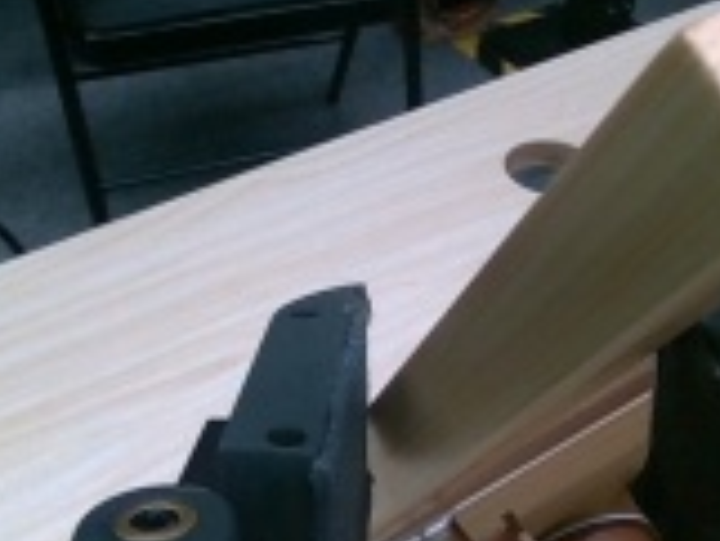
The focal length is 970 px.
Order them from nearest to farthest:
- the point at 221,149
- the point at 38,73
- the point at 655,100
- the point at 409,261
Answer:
the point at 655,100 → the point at 409,261 → the point at 221,149 → the point at 38,73

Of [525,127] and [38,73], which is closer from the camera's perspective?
[525,127]

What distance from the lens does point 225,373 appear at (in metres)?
0.411

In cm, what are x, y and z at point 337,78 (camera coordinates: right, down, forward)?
(-3.4, -32.3, 167.0)

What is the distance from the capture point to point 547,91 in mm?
579

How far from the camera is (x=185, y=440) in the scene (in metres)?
0.386

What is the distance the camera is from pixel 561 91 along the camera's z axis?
1.899 feet

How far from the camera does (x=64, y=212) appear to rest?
1.490 metres

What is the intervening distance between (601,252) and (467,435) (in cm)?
3.1

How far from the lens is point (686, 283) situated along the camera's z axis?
0.221 feet

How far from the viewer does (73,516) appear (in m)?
0.359

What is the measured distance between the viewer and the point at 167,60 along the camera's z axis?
1.138m

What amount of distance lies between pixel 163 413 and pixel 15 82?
1.496 m

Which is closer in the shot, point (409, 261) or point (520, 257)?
point (520, 257)

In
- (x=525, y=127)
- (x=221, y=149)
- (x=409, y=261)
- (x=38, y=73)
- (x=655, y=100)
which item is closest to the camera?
(x=655, y=100)

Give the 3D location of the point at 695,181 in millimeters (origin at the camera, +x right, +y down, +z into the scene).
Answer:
(22, -6, 63)

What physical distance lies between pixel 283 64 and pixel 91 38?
0.727 meters

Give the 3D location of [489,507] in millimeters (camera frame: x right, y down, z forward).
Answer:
(37, 68, 272)

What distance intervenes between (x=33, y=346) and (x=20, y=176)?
1.203 metres

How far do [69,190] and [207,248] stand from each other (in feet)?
3.681

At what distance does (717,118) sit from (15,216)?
4.987 feet

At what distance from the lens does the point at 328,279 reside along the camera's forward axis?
0.456 metres

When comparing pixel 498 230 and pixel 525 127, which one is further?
pixel 525 127
